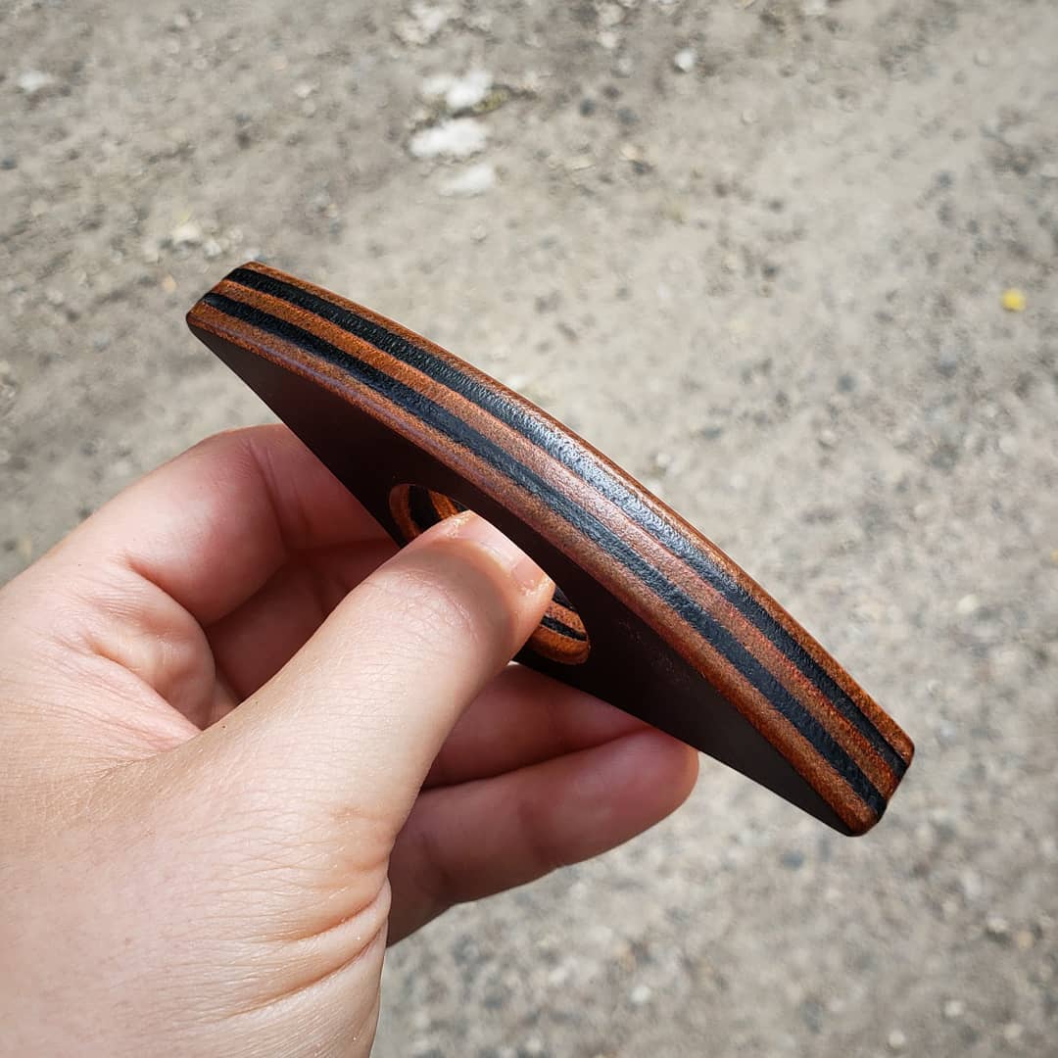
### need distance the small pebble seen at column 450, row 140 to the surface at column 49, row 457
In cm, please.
About 22.2 centimetres.

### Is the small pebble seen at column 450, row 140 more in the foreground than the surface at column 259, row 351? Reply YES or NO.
NO.

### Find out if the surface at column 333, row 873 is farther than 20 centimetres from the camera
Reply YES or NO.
YES.

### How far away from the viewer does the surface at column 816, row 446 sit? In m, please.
About 0.652 metres.

